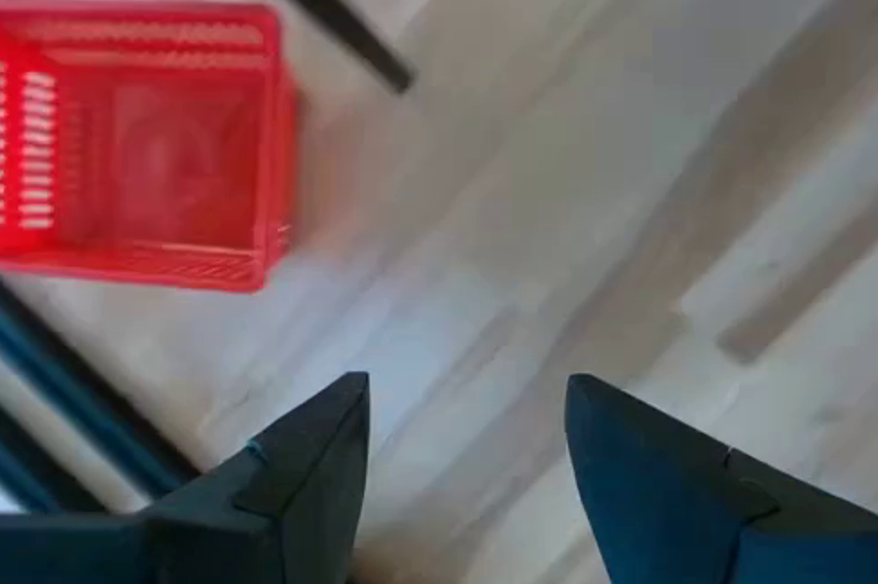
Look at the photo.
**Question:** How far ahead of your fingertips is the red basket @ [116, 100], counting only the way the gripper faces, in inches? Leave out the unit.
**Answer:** 8.4

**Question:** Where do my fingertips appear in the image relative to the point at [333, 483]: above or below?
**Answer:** Above.

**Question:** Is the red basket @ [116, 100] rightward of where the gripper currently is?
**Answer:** No.

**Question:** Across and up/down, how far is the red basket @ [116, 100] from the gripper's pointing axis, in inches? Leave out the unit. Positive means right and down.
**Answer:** -6.6, -2.0

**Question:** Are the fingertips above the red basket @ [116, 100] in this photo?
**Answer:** No.

